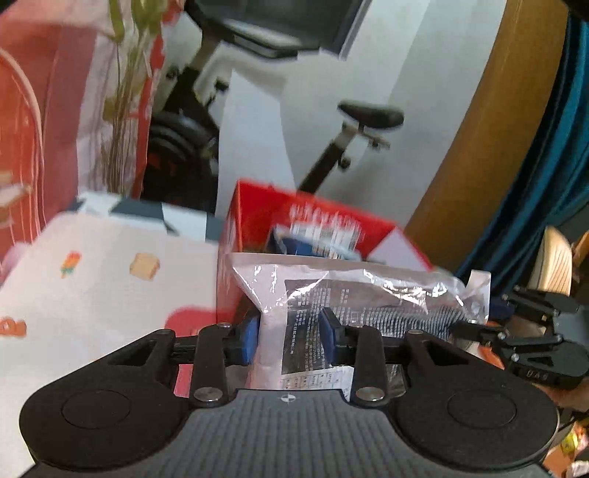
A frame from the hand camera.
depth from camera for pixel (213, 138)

85.7 cm.

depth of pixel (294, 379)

13.1 cm.

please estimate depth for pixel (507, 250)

76.0 cm.

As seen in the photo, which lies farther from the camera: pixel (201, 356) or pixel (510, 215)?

Pixel (510, 215).

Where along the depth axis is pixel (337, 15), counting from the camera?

95.7 cm.

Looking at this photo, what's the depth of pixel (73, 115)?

30.6 cm.

